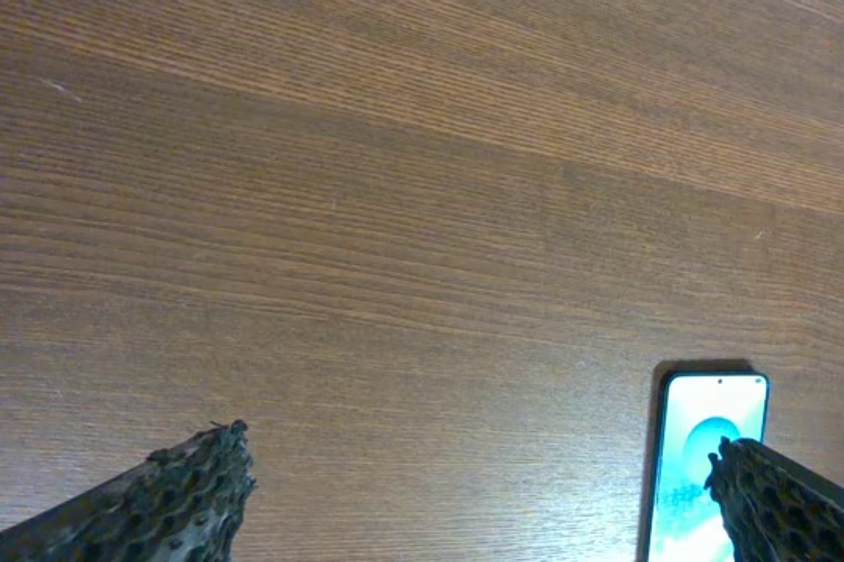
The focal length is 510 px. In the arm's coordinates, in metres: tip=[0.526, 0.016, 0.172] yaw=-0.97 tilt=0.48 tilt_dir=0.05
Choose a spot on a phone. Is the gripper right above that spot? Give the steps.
Phone: at (715, 403)
Spot straight below the gripper: (400, 328)
Error right in the picture ≈ 0.194 m
Error up in the picture ≈ -0.052 m
Picture right, in the arm's axes = (cos(yaw), sin(yaw)) = (cos(-0.97), sin(-0.97)) = (0.565, -0.825)
Picture up, in the arm's axes = (-sin(yaw), cos(yaw)) = (0.825, 0.565)
Move = error right × picture right + error up × picture up = 0.194 × (0.565, -0.825) + (-0.052) × (0.825, 0.565) = (0.067, -0.189) m
New position = tip + move = (0.526, 0.016) + (0.067, -0.189) = (0.593, -0.173) m
Length of the move = √(0.067² + (-0.189)²) = 0.201 m
Lined up (within 0.02 m)? 0.201 ≥ 0.02, so no
